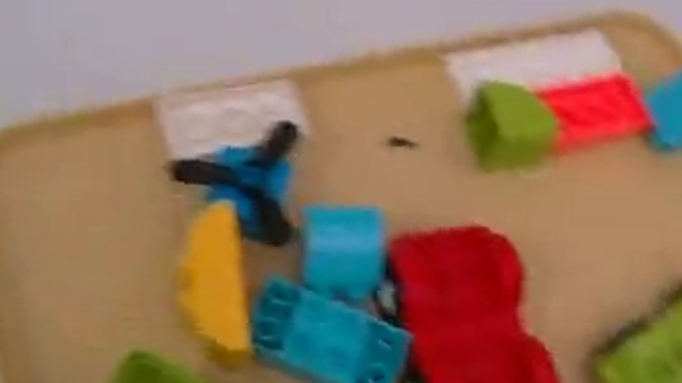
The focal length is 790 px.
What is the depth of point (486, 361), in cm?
32.2
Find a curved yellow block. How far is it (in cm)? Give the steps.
Position in the image: (213, 279)
Endpoints: (204, 209), (218, 356)
Size in pixels = √((218 − 204)² + (356 − 209)²) = 148 px
Actual size ≈ 6.0 cm
Depth = focal length × actual size ÷ size in pixels = 790 × 6.0 ÷ 148 = 32.0 cm
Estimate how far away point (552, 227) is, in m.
0.382
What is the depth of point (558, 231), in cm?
38.2
